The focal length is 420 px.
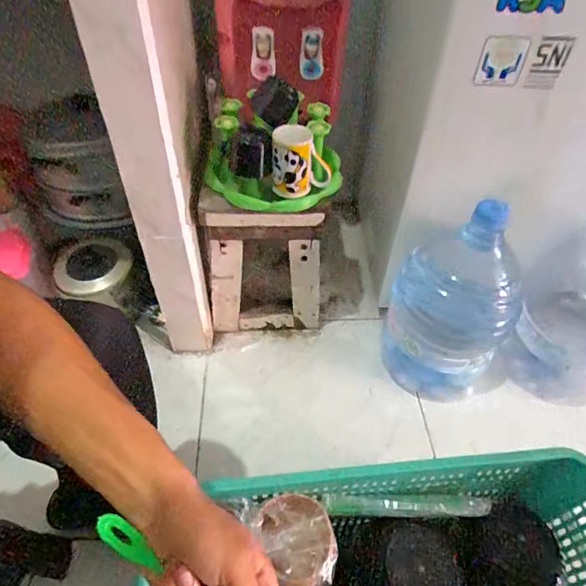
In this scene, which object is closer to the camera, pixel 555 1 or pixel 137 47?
pixel 137 47

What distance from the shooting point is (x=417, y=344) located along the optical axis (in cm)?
88.0

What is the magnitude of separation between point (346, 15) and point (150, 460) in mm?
697

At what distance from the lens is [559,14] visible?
0.65m

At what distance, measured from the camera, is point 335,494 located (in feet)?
1.98

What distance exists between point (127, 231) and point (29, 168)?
0.879 feet

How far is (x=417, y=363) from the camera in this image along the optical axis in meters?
0.91

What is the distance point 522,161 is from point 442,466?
85.6cm

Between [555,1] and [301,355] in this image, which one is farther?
[301,355]

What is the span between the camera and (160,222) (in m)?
0.76

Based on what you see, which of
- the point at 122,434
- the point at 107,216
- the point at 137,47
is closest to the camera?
the point at 122,434

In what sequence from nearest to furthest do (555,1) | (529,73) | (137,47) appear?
1. (137,47)
2. (555,1)
3. (529,73)

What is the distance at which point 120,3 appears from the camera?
0.51 meters

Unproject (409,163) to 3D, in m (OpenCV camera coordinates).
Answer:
(0.307, -0.341, 1.107)

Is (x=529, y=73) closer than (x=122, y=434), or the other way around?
(x=122, y=434)

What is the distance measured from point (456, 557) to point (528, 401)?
46.0cm

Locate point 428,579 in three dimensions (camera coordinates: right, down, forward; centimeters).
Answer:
(21.3, 45.1, 66.5)

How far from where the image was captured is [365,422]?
937 millimetres

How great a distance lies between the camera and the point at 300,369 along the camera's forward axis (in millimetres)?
1048

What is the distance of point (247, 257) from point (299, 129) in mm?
300

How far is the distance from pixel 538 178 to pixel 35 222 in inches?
52.31

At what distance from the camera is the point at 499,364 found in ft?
3.35

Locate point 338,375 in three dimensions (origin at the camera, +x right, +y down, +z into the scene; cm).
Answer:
(11.0, 20.2, 102.8)
